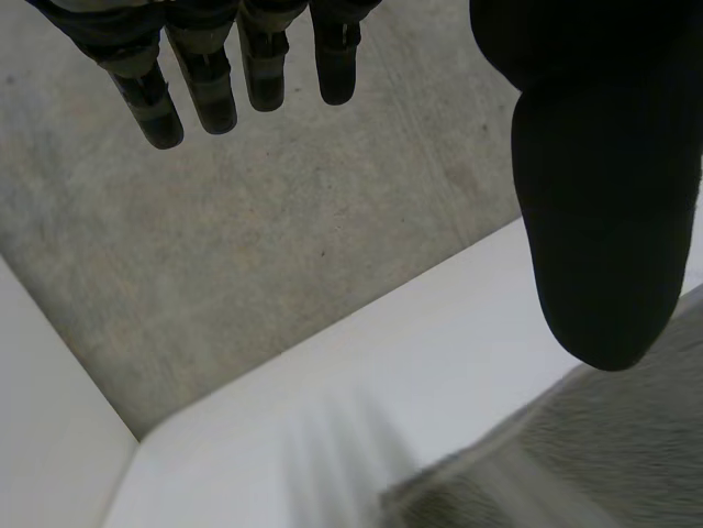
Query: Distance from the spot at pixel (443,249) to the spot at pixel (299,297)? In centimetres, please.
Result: About 23 centimetres.
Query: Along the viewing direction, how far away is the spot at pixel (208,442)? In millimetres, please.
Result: About 486 millimetres.
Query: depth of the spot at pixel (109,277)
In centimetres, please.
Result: About 57 centimetres.
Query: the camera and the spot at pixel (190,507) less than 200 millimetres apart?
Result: No.
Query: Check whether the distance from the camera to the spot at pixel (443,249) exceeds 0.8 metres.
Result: No.
